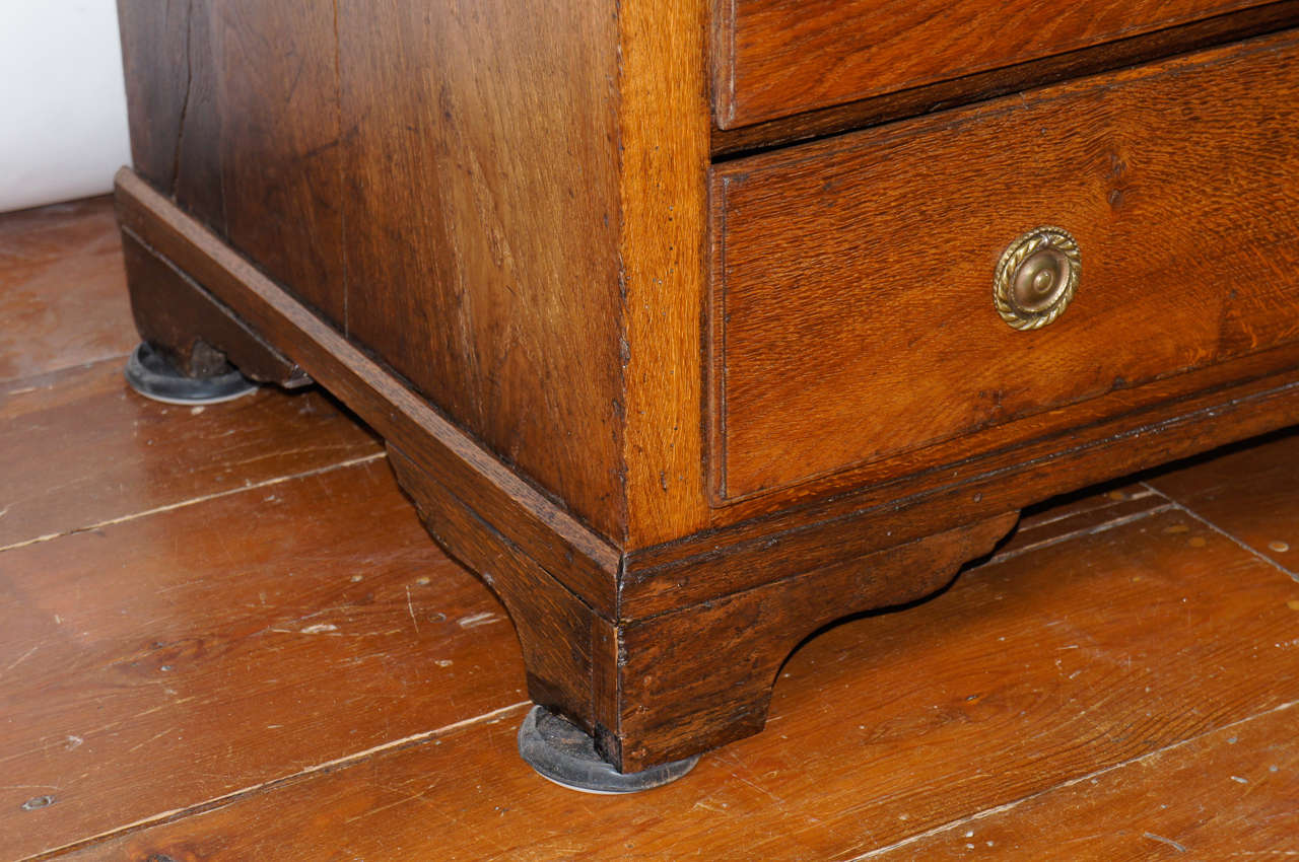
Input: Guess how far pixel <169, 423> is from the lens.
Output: The camera is 57.8 inches from pixel <169, 423>.
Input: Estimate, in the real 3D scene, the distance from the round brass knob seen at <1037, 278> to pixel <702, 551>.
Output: 7.7 inches
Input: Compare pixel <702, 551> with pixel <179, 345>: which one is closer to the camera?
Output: Pixel <702, 551> is closer to the camera.
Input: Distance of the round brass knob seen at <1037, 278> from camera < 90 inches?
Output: yes
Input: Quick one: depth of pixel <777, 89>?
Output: 40.0 inches or so.
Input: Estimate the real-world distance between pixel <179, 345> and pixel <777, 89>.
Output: approx 22.6 inches
